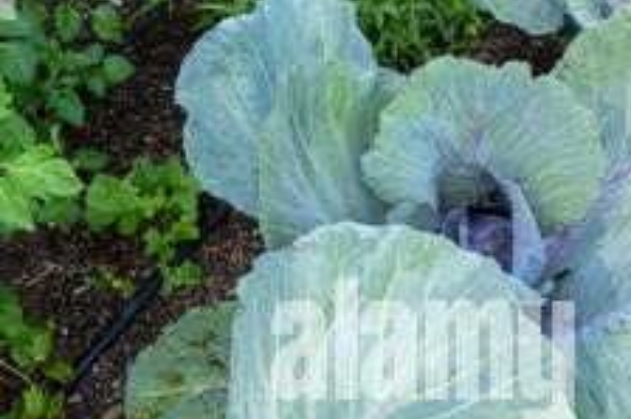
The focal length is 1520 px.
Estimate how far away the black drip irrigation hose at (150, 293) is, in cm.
262.1
